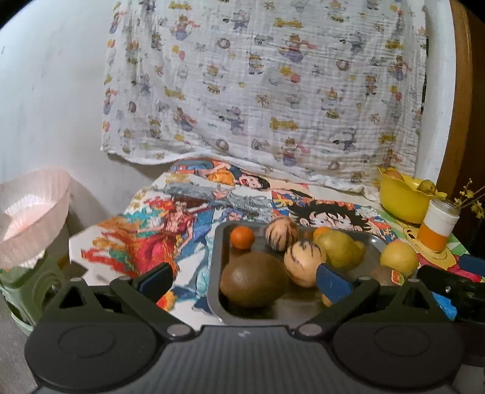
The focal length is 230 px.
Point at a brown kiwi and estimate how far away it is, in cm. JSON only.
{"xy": [253, 280], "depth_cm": 19.7}
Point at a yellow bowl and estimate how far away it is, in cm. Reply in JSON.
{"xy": [403, 197], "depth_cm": 43.7}
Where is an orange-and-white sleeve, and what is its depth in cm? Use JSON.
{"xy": [438, 226], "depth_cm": 33.8}
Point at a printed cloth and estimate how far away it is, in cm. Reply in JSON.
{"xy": [261, 85], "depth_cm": 49.8}
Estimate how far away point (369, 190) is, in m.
0.585
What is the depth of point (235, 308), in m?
0.210
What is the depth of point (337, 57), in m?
0.449
